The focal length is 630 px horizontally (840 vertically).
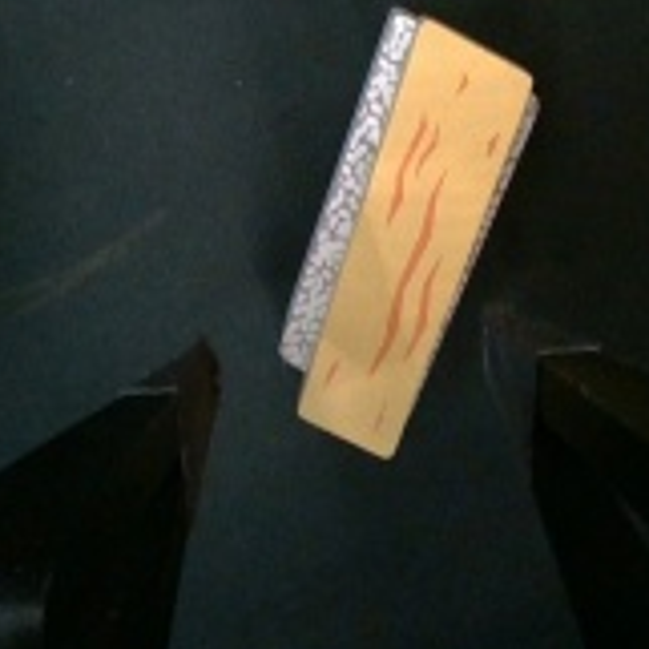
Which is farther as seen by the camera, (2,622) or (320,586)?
(320,586)

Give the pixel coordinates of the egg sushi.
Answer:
(409, 239)

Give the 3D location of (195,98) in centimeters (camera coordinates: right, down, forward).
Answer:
(-3.4, -4.5, 16.6)

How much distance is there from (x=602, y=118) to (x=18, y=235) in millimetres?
163

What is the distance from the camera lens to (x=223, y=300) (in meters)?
0.18

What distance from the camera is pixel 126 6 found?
0.16 m

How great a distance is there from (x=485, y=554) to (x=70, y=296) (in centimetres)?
14.1

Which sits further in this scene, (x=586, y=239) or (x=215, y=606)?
(x=215, y=606)

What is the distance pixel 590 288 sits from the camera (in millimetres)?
171

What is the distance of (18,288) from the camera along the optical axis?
0.19m

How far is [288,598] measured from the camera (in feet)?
0.71

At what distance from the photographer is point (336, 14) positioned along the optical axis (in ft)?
0.51

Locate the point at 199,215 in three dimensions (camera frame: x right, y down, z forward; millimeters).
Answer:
(-35, -23, 177)

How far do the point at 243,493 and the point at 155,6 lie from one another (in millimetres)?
113

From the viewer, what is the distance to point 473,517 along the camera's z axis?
0.654ft

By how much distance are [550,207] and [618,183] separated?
0.059 feet

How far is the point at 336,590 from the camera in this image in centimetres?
21.4
